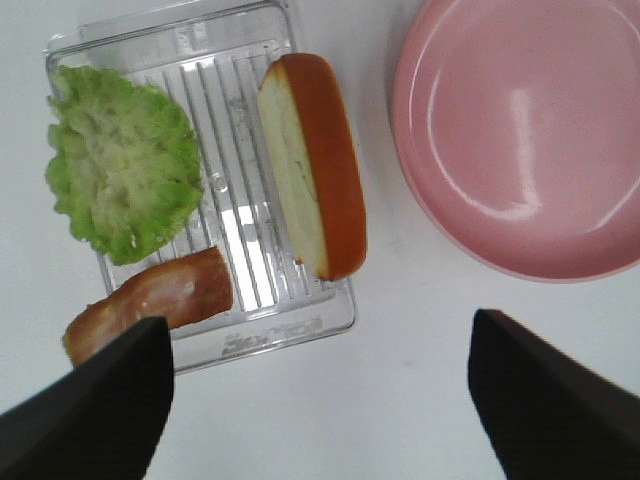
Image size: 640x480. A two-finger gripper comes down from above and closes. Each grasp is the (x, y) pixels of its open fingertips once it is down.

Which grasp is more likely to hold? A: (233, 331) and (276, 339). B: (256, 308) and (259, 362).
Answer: B

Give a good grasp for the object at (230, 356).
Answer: [[250, 314], [260, 356]]

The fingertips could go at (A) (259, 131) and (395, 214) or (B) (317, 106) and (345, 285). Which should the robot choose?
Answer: A

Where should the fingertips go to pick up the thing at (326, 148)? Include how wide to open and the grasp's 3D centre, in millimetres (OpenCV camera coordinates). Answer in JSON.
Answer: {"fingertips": [[281, 176], [377, 159]], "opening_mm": 43, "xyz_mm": [5, -22, 215]}

